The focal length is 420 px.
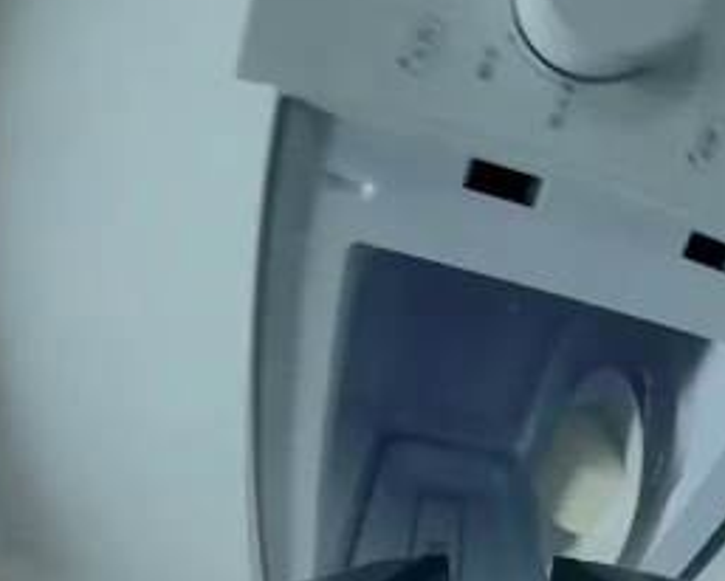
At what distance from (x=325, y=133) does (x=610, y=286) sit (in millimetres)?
107

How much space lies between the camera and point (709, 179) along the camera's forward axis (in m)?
0.09

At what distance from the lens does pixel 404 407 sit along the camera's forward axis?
0.48 meters

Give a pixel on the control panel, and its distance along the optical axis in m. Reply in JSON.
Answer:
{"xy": [452, 38], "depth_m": 0.093}

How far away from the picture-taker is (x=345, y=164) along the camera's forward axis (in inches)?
5.52

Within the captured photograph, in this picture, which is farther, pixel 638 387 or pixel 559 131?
pixel 638 387

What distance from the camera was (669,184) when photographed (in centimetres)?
9.0

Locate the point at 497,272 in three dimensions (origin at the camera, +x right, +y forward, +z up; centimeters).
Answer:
(4.5, 14.0, 0.7)

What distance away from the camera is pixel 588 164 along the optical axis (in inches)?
3.84

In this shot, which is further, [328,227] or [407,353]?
[407,353]

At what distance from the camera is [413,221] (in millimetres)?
141

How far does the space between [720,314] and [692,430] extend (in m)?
0.08

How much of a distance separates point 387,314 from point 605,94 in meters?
0.38

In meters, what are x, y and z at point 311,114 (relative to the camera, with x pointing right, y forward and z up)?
(-0.017, 0.136, 0.055)

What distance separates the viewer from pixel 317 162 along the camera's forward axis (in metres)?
0.14

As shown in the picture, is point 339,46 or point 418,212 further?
point 418,212

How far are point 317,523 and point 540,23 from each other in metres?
0.22

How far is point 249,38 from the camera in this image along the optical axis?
106 millimetres
